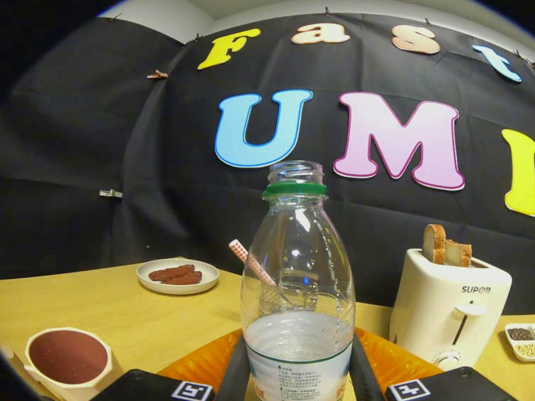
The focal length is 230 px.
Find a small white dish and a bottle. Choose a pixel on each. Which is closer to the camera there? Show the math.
Small white dish: pixel (170, 262), depth ≈ 57.0 cm
Bottle: pixel (299, 296), depth ≈ 10.0 cm
Comparison: 10.0 < 57.0
Closer: bottle
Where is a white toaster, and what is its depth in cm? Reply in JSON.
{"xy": [452, 298], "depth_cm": 19.3}
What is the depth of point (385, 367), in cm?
8.9
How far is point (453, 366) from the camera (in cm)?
18.8
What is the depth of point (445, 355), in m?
0.192
